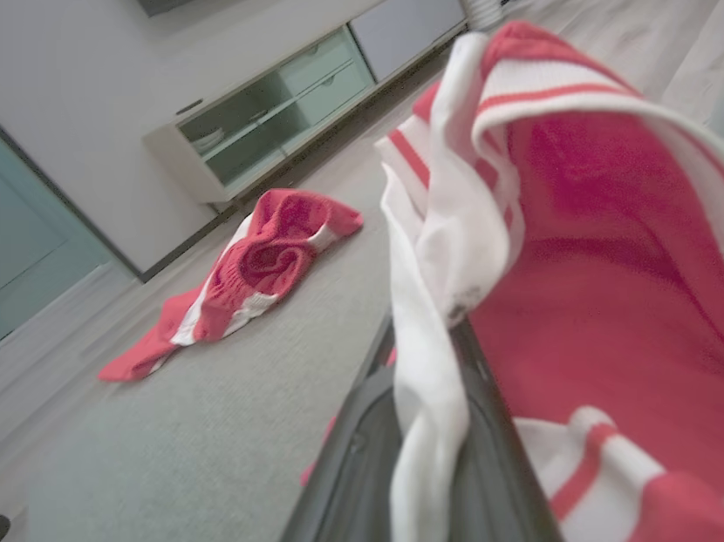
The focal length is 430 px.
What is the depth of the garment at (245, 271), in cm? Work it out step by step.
Physical size ≈ 24.7 cm
Edges: (127, 381), (326, 197)
Size in pixels = √((326 − 127)² + (381 − 197)²) = 271 px
Depth = focal length × physical size ÷ size in pixels = 430 × 24.7 ÷ 271 = 39.2 cm
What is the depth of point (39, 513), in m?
0.322
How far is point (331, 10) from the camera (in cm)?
233.9
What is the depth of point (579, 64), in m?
0.083
